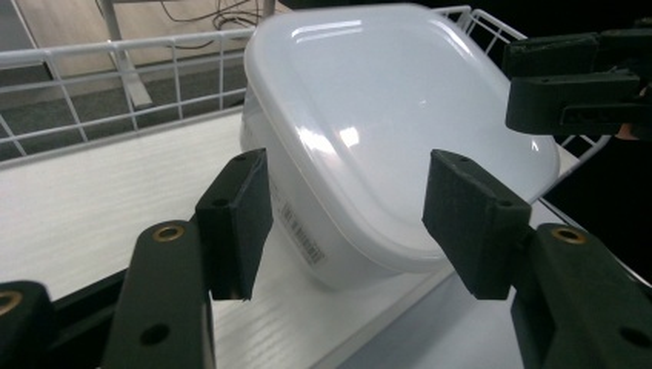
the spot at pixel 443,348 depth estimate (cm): 35
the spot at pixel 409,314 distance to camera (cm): 37
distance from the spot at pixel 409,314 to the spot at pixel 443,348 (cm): 5
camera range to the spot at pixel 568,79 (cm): 14
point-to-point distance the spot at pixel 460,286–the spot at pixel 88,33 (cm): 191
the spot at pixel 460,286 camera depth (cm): 40
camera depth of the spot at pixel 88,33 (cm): 155
